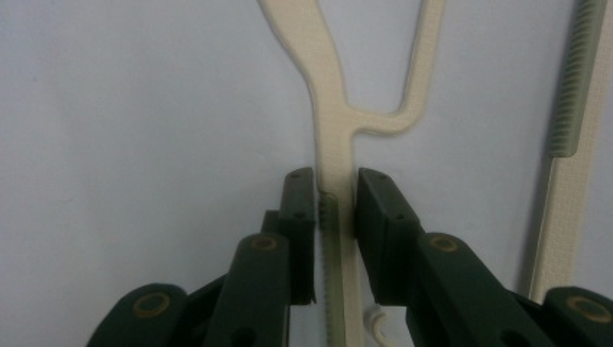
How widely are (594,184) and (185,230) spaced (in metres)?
0.144

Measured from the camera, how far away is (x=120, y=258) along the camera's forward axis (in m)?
0.110

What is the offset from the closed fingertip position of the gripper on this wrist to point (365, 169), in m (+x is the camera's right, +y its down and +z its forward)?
(0.008, -0.008, -0.021)

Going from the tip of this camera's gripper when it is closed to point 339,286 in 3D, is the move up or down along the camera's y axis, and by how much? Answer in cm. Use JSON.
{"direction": "down", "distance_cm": 2.7}

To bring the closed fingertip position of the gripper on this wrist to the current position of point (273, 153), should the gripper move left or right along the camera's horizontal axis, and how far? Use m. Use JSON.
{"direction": "left", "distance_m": 0.020}

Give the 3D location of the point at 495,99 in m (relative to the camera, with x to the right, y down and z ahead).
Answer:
(0.066, -0.026, 0.108)

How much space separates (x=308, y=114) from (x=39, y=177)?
0.096 metres

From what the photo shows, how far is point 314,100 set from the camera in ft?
0.353

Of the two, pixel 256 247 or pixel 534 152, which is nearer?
pixel 256 247

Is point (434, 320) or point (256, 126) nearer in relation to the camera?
point (434, 320)

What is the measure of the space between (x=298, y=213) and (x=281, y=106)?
0.159ft

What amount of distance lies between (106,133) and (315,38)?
0.079m

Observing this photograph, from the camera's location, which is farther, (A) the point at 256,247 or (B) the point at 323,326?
(B) the point at 323,326

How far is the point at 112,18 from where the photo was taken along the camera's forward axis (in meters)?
0.107

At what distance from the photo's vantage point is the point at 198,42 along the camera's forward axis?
0.107m

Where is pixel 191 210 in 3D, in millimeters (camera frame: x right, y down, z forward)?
(-40, 13, 109)

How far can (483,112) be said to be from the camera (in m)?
0.108

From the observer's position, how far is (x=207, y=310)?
6.4 centimetres

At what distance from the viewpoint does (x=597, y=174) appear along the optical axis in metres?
0.109

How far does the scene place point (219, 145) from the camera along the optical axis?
109mm

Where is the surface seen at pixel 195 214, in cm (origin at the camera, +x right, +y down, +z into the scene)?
(-3.8, 1.4, 10.9)

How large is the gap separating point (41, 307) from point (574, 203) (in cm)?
19.1

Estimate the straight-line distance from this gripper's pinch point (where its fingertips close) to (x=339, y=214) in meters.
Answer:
0.021

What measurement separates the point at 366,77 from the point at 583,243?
0.096 metres

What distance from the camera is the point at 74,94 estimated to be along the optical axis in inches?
4.23
